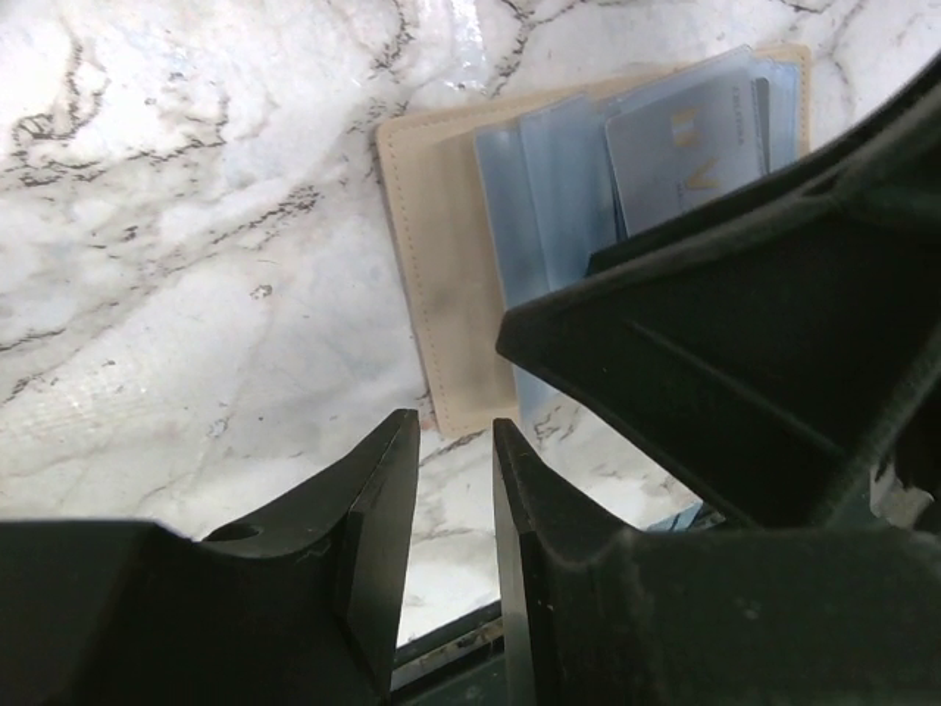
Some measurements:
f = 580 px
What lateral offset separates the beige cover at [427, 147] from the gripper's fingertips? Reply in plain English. Close to 0.7cm to the left.
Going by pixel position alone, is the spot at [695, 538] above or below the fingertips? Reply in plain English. The spot at [695, 538] appears below the fingertips in the photo.
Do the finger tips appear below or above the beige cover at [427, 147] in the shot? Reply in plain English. In the shot, the finger tips are below the beige cover at [427, 147].
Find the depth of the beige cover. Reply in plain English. About 16.8cm.
